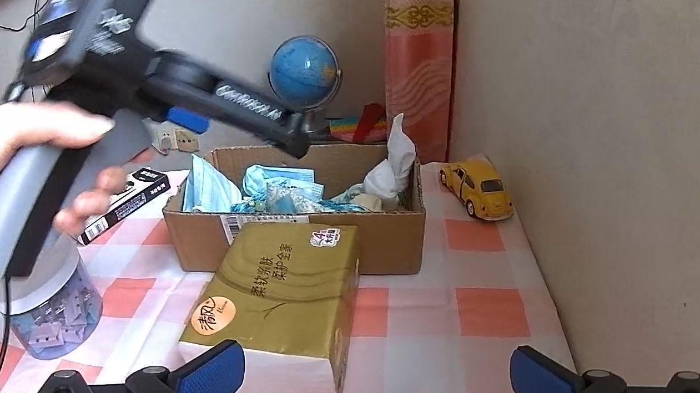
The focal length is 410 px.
(1) Could you estimate how far the brown cardboard box at pixel x=391, y=237 is from the camera?
A: 0.335 meters B: 0.227 meters C: 0.495 meters
Solution: A
(2) Could you estimate how far the yellow toy car at pixel x=474, y=179 is from the camera?
A: 0.208 meters B: 0.099 meters C: 0.047 meters D: 0.436 meters
Solution: D
(3) The yellow toy car at pixel x=474, y=179 — how wide is it in reality?
A: 0.027 meters B: 0.051 meters
Solution: B
